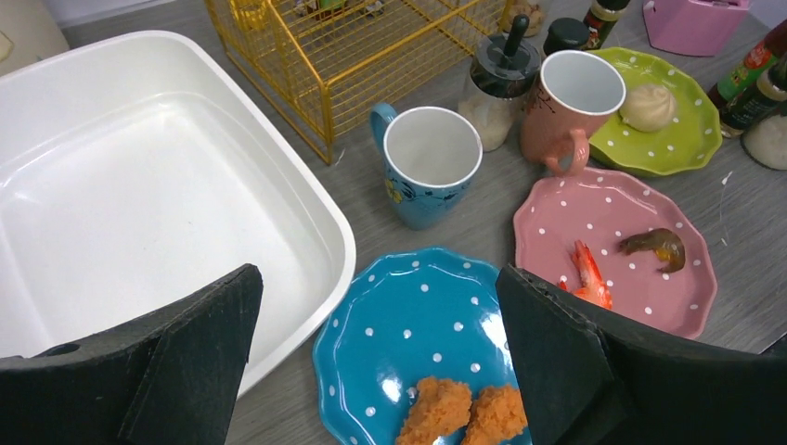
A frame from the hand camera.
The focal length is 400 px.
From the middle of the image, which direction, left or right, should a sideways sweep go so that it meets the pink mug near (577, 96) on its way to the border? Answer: right
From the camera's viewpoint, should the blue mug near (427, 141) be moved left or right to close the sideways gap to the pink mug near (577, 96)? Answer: right
